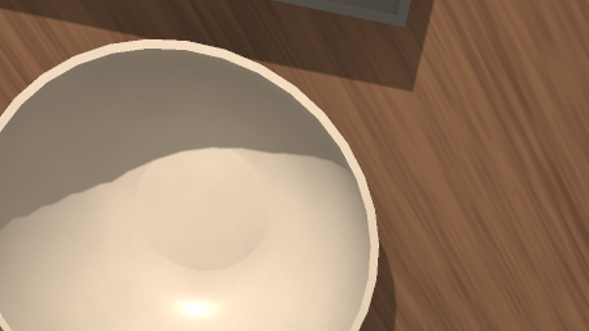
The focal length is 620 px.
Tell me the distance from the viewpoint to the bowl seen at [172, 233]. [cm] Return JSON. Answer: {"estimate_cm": 28.0}
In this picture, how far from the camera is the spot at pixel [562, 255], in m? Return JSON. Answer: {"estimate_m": 0.273}
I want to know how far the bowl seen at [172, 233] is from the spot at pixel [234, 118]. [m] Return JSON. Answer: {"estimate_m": 0.061}
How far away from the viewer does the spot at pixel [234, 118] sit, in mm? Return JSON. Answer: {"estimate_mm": 260}
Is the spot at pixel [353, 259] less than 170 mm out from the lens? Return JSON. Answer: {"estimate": false}
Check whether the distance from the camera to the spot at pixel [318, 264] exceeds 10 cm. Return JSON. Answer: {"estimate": true}
